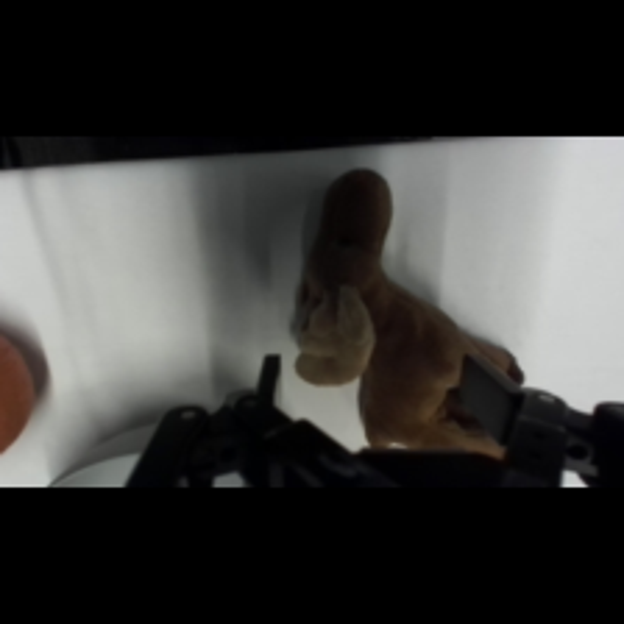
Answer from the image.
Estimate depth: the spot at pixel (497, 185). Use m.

Around 0.220 metres.

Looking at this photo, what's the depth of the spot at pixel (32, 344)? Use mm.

Around 203 millimetres.

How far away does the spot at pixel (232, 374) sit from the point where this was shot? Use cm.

Around 22.7 centimetres.

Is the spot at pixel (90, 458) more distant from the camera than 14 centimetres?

Yes.

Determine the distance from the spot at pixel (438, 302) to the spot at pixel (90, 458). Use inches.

Around 9.1 inches.

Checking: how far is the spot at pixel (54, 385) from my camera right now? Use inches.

Around 8.3 inches.

